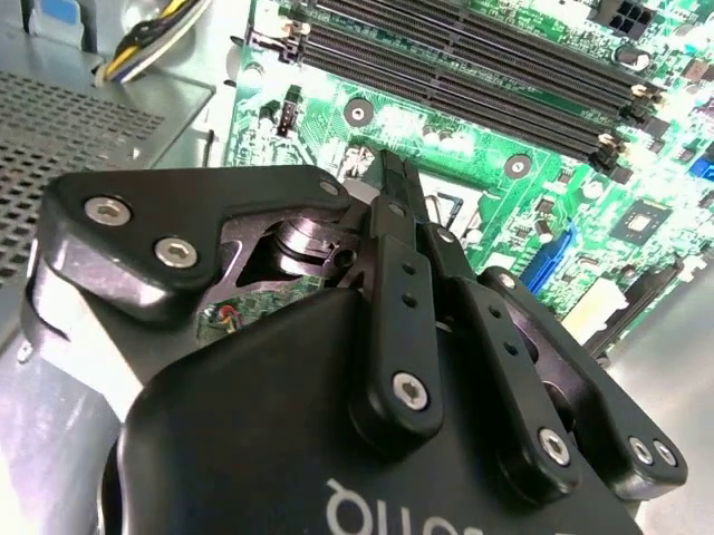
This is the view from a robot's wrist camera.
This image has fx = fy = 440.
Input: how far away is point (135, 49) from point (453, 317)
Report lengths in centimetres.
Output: about 14.0 centimeters
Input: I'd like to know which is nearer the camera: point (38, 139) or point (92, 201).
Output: point (92, 201)
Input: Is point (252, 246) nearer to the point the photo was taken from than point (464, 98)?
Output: yes
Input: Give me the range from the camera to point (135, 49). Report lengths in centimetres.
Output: about 15.1 centimeters
